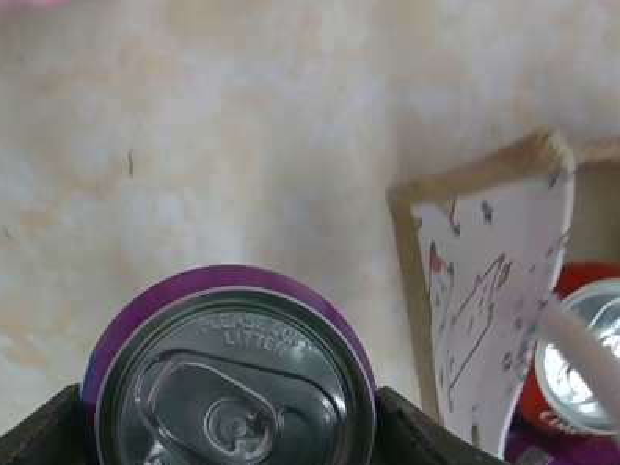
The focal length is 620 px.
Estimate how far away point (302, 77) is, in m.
0.32
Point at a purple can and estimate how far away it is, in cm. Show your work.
Pixel: (229, 384)
Opposite edges: (85, 417), (374, 417)
Size in the image = 374 - 85 = 289 px
Physical size ≈ 5.9 cm
Depth = focal length × physical size / size in the image = 620 × 5.9 / 289 = 12.7 cm
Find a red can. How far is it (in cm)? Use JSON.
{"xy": [578, 274], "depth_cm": 21.7}
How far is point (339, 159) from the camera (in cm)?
32.1
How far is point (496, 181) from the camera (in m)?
0.21
